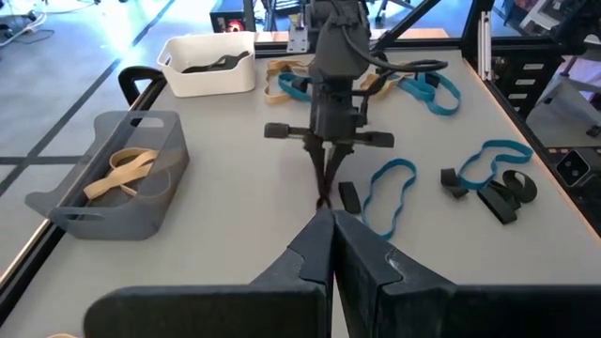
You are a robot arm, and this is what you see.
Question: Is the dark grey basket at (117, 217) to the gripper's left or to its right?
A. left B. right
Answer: A. left

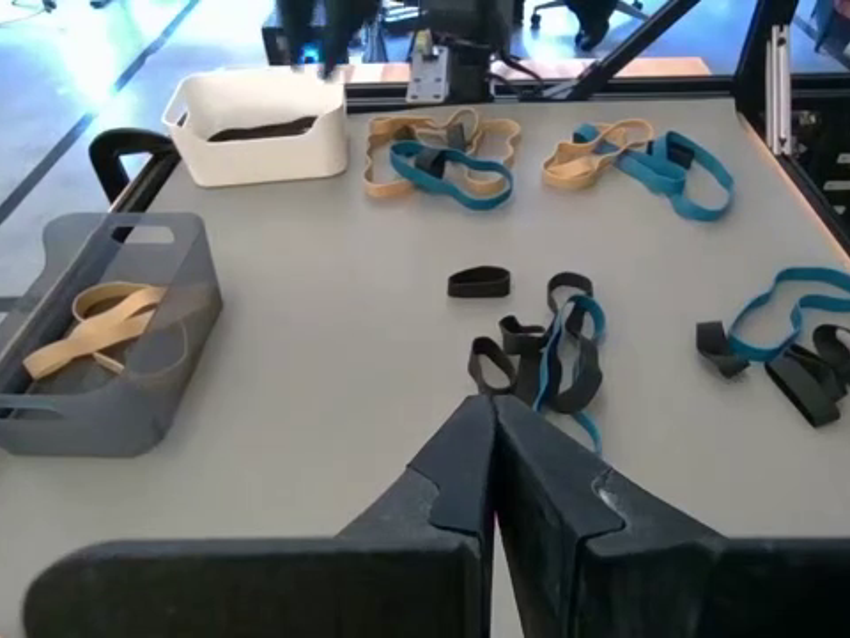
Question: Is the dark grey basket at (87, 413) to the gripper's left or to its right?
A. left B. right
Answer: A. left

